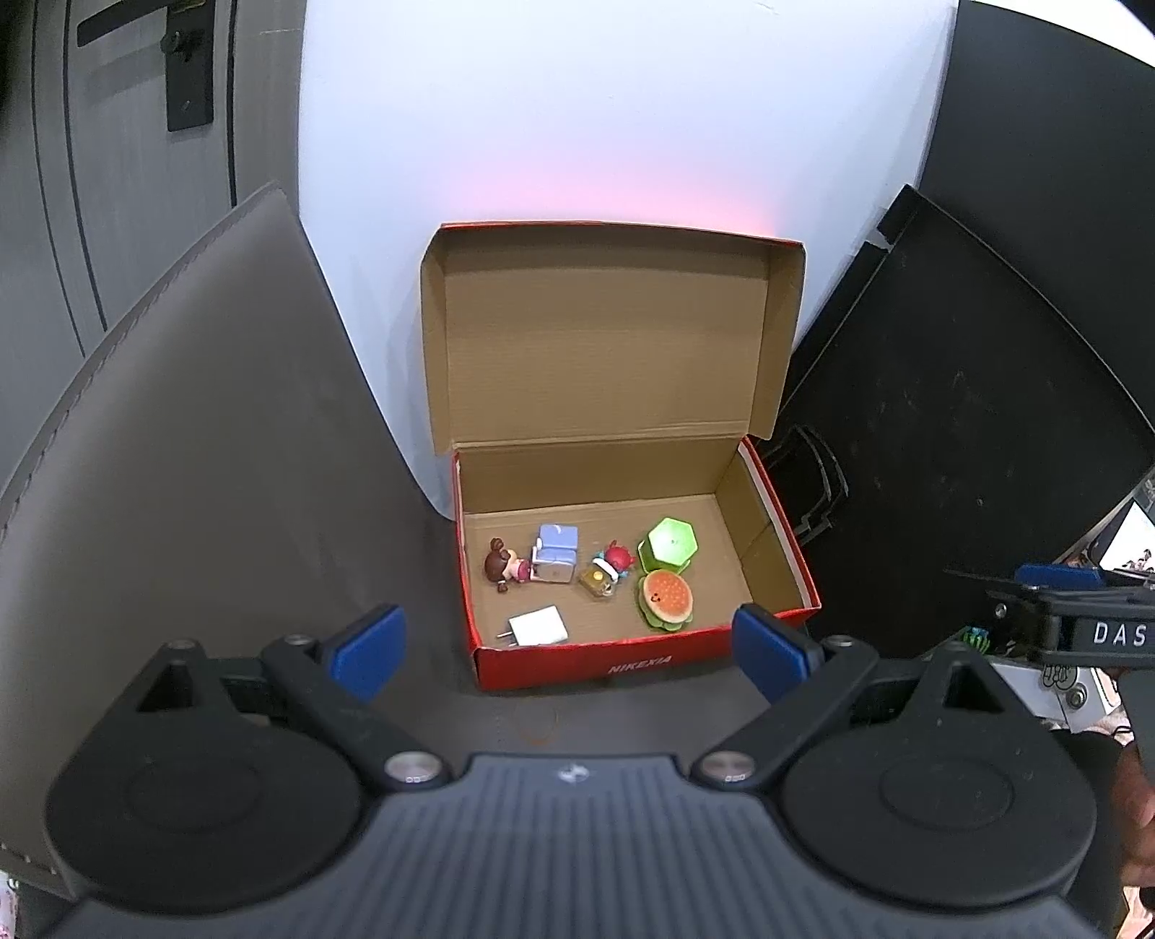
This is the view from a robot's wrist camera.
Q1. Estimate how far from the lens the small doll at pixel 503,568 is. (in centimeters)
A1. 51.6 centimeters

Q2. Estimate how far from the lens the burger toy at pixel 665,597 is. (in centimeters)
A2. 51.6 centimeters

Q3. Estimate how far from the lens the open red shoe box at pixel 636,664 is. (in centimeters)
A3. 46.0 centimeters

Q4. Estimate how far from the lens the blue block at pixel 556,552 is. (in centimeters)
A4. 52.0 centimeters

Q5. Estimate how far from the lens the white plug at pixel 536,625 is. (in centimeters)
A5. 49.1 centimeters

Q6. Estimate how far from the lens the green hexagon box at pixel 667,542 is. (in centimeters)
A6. 53.0 centimeters

